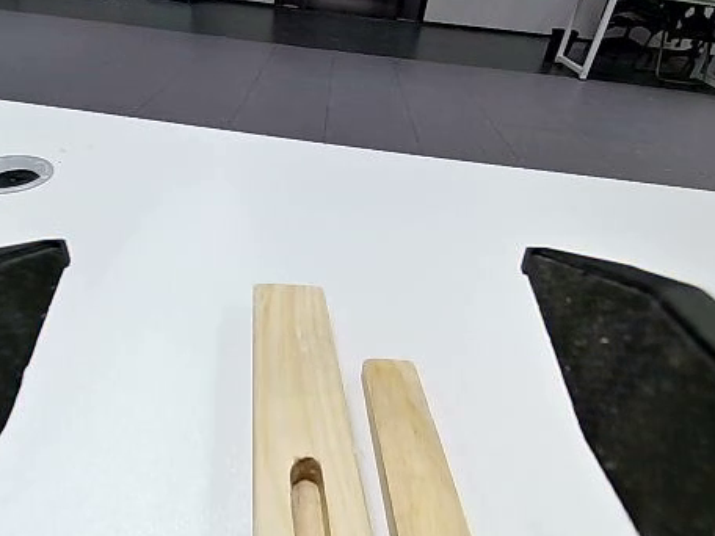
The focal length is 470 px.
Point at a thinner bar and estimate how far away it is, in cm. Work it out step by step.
Pixel: (414, 459)
Edge pixels: (378, 472), (445, 459)
Apparent size = √((445 - 378)² + (472 - 459)²) = 68 px
Physical size ≈ 2.5 cm
Distance = focal length · physical size / apparent size = 470 · 2.5 / 68 = 17.3 cm
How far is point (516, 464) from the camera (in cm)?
18.8
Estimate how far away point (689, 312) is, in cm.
6.1
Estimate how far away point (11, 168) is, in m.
0.347
